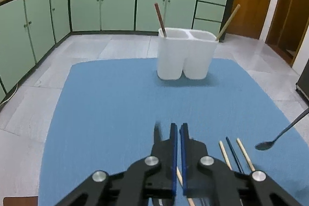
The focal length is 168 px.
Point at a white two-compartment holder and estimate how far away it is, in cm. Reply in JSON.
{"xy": [185, 57], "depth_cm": 42.2}
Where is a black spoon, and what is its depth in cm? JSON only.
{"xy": [162, 205], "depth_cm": 19.8}
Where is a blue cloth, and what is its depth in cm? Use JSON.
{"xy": [123, 100], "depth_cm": 36.2}
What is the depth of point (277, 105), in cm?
124.8
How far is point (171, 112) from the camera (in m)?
0.35
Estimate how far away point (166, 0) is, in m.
1.80
